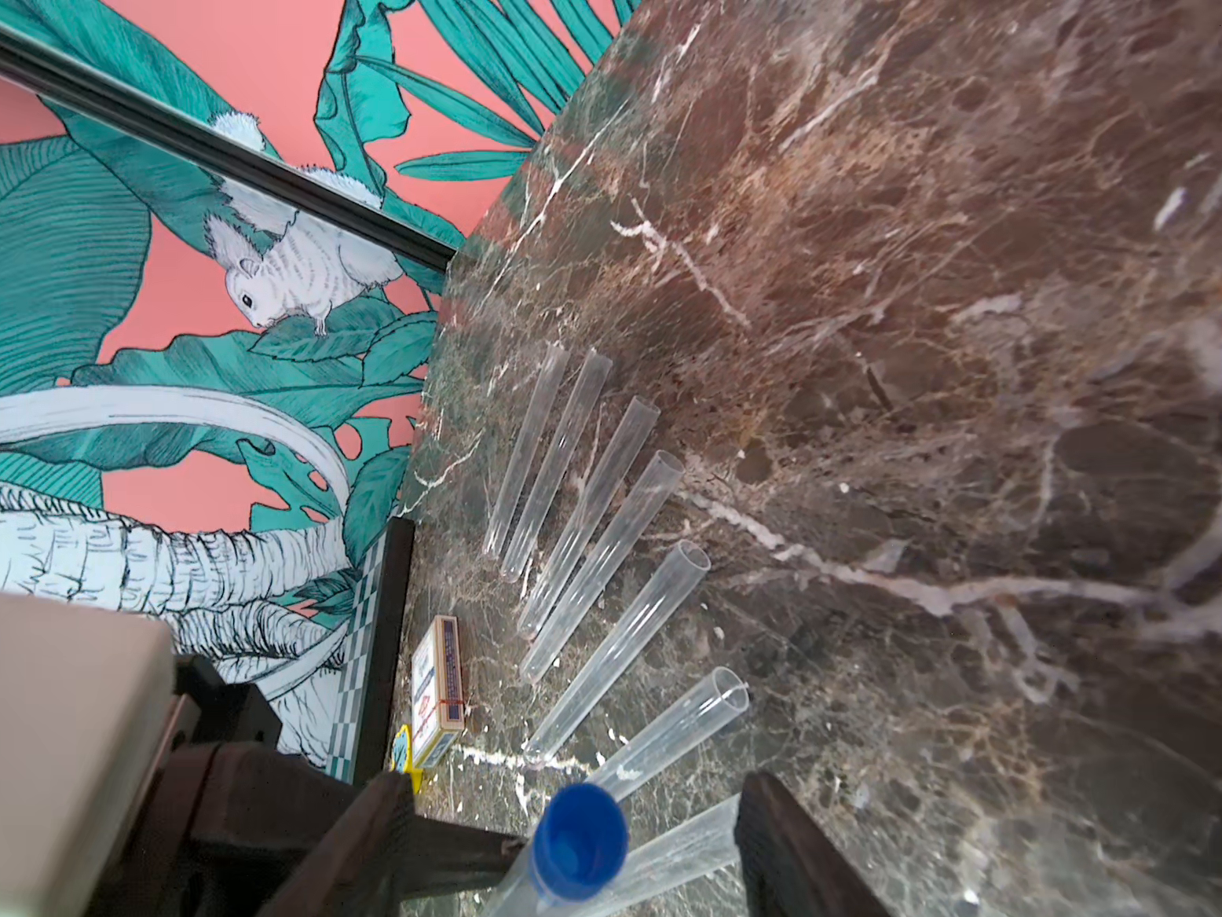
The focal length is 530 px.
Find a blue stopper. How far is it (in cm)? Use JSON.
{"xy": [581, 839], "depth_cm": 9.9}
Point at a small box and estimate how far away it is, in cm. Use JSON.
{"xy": [440, 709], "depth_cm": 37.4}
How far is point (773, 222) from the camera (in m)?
0.219
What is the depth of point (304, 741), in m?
0.672
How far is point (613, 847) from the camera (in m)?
0.100
